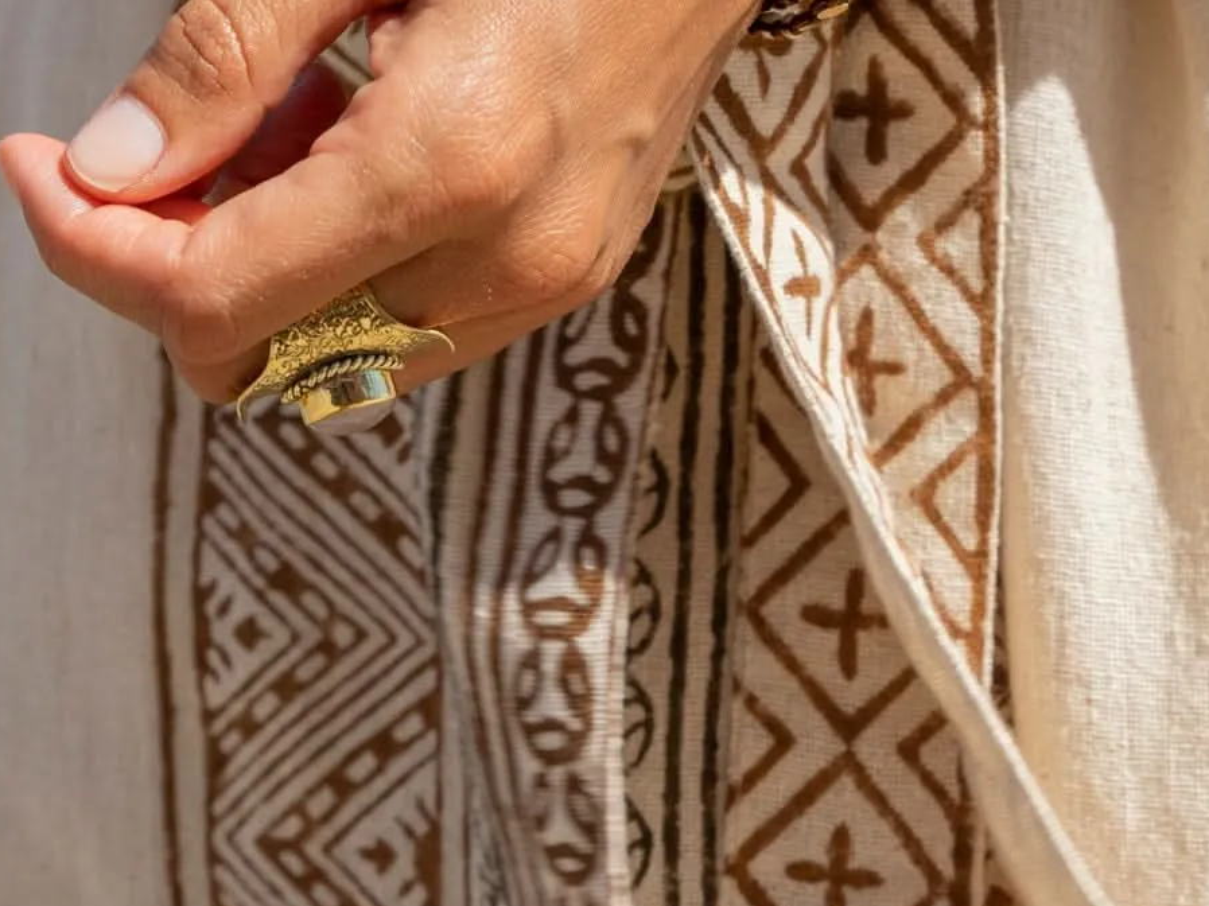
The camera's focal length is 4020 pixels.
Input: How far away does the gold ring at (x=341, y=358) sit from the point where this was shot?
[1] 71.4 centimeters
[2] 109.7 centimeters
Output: [1]
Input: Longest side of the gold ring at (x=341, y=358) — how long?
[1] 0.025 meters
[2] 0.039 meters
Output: [2]
